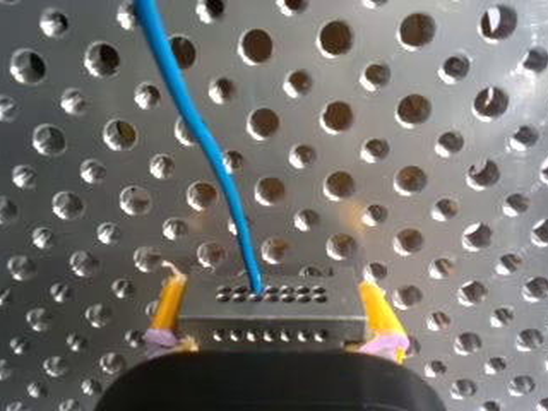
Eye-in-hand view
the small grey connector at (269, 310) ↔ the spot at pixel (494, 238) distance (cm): 8.1
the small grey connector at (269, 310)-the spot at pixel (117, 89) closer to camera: small grey connector at (269, 310)
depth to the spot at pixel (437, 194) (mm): 150
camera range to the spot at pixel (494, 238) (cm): 15.6
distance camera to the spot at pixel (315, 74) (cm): 13.6
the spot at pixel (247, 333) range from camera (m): 0.111
